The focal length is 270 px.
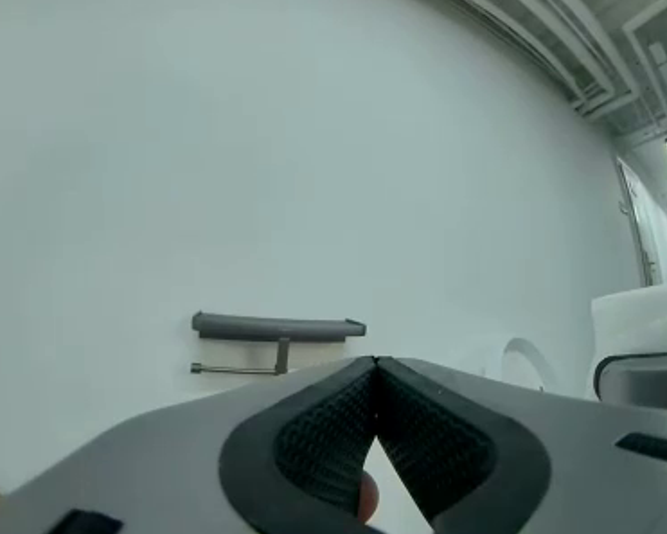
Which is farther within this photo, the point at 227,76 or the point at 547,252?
the point at 547,252

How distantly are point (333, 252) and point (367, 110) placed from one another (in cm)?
45.4

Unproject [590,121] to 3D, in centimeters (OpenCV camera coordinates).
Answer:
(232.4, -127.1, 158.8)

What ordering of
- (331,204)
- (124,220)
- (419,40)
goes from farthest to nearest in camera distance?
(419,40) → (331,204) → (124,220)

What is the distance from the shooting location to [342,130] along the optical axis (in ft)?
2.22

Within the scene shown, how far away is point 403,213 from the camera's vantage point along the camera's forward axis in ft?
2.31

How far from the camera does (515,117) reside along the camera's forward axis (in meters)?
1.04

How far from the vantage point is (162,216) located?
19.91 inches

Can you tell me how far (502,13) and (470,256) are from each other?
1.42m

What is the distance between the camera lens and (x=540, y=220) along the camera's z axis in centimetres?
95.9

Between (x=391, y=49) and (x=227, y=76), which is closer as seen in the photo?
(x=227, y=76)

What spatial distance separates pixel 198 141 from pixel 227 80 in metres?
0.20

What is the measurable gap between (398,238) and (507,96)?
114.4cm

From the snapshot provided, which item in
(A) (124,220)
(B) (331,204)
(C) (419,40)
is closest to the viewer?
(A) (124,220)

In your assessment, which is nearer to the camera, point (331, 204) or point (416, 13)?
point (331, 204)

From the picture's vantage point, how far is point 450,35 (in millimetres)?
975

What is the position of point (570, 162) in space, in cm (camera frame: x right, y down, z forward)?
(146.4, -61.2, 122.1)

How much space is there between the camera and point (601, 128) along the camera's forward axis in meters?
1.74

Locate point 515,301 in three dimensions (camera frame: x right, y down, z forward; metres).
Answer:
(0.620, 0.136, 0.820)

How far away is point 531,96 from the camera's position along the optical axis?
1176mm

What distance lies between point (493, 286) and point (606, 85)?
2.13 meters

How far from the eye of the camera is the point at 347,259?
0.63 meters

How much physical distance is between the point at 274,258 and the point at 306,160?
24.9 centimetres
